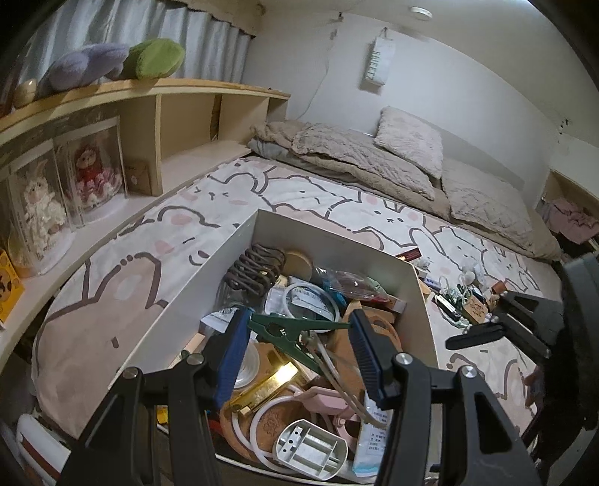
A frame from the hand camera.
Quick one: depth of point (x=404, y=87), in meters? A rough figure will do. around 0.93 m
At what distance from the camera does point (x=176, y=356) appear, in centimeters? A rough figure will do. around 20 cm
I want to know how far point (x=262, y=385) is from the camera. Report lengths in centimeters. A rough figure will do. around 19 cm
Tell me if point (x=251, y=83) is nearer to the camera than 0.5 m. no
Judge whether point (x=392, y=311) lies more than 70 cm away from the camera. no
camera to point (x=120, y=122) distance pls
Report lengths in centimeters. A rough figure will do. around 33 cm
